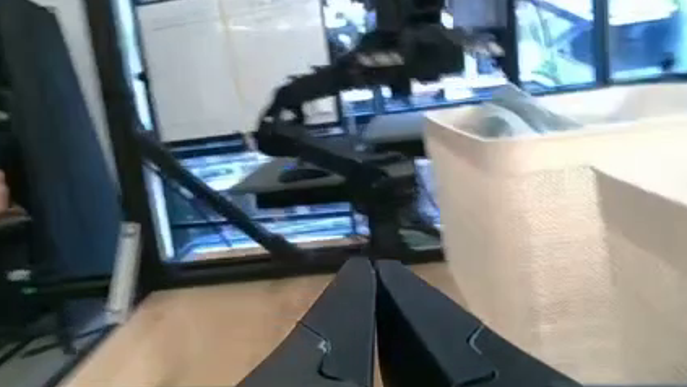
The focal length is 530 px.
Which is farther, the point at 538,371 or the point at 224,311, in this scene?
the point at 224,311

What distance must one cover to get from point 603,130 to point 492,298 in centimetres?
19.6

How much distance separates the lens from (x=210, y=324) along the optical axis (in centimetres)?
66.8

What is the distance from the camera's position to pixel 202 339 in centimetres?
62.9

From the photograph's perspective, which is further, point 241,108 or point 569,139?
point 241,108

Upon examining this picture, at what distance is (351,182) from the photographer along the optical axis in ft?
2.630

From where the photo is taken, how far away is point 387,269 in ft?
0.321

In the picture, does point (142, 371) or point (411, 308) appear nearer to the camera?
point (411, 308)

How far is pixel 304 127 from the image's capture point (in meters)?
0.900

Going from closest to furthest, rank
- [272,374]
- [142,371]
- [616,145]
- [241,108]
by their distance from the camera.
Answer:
[272,374]
[616,145]
[142,371]
[241,108]

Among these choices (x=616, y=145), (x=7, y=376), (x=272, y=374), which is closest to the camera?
(x=272, y=374)

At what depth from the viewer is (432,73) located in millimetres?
600

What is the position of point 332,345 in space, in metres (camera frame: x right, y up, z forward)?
(-0.001, -0.020, 0.068)

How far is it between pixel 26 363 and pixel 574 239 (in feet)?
9.848

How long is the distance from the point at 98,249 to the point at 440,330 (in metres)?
3.585

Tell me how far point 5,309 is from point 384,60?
3319mm

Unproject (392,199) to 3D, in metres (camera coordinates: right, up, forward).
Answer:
(0.071, -0.008, 0.777)

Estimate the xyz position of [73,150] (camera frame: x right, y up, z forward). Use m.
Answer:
(-1.637, 0.262, 3.172)

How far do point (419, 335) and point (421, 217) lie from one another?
76.0 centimetres

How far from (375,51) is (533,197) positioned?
28.3 cm

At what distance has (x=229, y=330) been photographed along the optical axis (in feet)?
2.101

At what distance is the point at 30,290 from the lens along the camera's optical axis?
0.830 meters

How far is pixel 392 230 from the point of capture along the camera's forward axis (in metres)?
0.797
